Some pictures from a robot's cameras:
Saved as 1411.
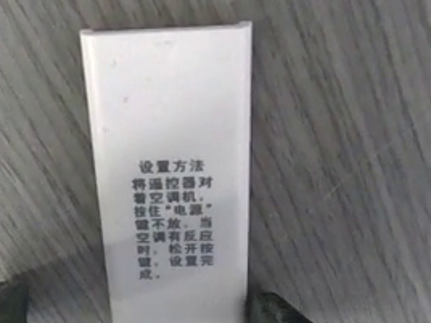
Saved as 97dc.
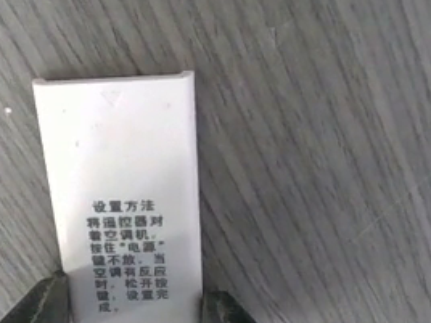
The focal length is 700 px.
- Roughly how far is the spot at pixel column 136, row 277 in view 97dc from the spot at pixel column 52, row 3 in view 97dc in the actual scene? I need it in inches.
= 2
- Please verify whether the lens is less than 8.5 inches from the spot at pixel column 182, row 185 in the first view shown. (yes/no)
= Yes.
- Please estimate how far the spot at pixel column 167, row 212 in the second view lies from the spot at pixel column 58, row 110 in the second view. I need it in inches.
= 1
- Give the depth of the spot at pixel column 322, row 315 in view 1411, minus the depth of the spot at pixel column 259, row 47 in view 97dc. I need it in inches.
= 1
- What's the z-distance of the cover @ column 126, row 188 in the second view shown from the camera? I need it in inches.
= 5
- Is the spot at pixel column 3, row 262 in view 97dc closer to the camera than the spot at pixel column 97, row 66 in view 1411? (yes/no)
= No.
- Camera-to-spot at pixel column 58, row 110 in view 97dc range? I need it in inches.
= 5
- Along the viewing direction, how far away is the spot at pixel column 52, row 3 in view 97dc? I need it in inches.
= 5
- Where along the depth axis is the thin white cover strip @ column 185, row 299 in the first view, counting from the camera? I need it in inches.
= 6
